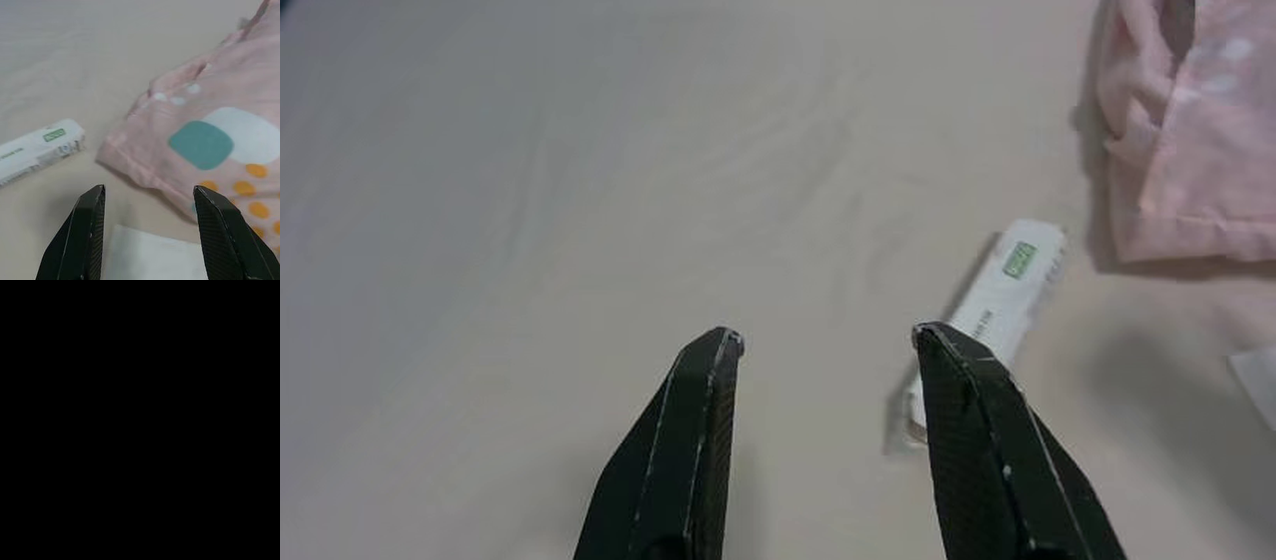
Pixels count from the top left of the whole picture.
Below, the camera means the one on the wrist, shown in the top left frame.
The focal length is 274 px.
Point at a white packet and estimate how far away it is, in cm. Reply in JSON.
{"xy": [13, 166], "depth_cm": 30.3}
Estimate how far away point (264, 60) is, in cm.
29.4
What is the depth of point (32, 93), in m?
0.392
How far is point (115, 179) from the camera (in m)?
0.334
